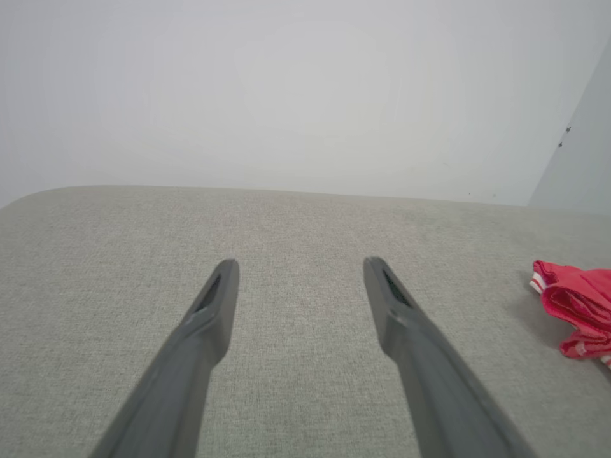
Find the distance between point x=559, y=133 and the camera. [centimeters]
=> 70.6 centimeters
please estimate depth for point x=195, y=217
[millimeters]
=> 395 millimeters
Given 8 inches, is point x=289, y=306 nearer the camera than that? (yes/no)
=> no
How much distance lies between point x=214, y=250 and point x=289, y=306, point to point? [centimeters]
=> 11.2 centimeters
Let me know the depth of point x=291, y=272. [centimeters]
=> 31.2 centimeters
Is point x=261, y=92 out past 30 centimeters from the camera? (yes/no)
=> yes
